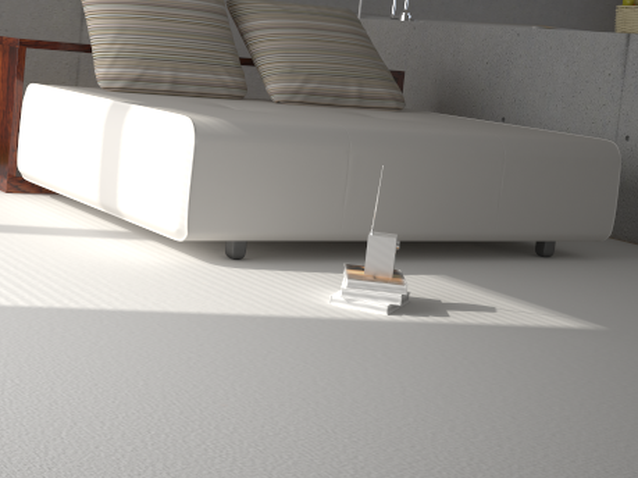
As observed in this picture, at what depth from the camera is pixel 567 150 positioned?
5290 mm

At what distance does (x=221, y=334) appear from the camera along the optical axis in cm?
339

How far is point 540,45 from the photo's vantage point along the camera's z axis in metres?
6.69

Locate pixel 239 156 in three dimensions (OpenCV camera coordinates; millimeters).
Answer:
(-280, -293, 4352)

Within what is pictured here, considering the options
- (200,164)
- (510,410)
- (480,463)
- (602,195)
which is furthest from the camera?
(602,195)

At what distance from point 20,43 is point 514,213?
90.5 inches

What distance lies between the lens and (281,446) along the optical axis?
8.30ft

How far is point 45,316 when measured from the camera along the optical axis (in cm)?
335

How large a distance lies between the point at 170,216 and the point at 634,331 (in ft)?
5.17

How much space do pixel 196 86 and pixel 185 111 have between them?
3.67 ft

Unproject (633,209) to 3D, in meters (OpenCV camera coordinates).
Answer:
(1.51, -0.16, 6.22)

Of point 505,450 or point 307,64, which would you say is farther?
point 307,64

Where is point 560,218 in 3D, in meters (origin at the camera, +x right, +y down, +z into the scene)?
(1.00, -0.09, 5.32)

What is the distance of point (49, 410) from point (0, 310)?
0.87 meters

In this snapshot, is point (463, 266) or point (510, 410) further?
point (463, 266)

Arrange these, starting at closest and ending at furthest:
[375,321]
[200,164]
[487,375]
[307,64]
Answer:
[487,375] < [375,321] < [200,164] < [307,64]

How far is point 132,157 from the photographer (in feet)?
15.0

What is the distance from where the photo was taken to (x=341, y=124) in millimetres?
4737

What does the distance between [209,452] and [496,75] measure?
4.86 meters

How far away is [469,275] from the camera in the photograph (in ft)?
15.7

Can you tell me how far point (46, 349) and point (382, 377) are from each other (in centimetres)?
84

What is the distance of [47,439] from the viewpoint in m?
2.38

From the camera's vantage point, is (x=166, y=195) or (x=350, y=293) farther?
(x=166, y=195)
